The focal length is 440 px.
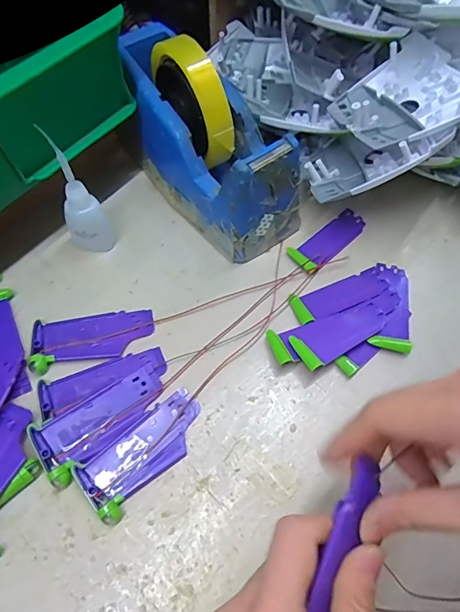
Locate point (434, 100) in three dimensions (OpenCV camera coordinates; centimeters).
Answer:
(16.0, -16.2, 34.3)

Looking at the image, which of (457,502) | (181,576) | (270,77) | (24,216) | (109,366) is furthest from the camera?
(270,77)

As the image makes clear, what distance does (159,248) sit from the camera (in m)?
0.378

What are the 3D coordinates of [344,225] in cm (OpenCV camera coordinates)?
(10.1, -7.1, 38.8)

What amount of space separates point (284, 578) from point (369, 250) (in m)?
0.275

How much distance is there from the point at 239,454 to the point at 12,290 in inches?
8.68

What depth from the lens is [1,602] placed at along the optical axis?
0.252 m

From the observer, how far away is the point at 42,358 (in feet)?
1.038

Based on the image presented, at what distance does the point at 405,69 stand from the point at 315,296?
20.2 cm

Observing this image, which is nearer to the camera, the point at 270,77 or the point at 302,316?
the point at 302,316

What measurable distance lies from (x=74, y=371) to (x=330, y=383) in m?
0.186

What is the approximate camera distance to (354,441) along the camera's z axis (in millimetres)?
197

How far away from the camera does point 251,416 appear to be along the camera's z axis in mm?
308

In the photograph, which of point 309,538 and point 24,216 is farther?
point 24,216

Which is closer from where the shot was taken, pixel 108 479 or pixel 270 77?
pixel 108 479

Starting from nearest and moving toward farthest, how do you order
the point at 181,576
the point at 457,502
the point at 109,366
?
the point at 457,502
the point at 181,576
the point at 109,366

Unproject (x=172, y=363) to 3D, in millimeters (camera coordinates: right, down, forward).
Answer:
(-42, 42, 323)

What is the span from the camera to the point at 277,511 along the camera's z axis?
279mm

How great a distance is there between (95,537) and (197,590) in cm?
6.9

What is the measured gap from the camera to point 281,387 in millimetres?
318

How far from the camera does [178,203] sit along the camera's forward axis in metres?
0.388

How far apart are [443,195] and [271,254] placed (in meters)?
0.174

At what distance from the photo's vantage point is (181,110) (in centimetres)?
34.5
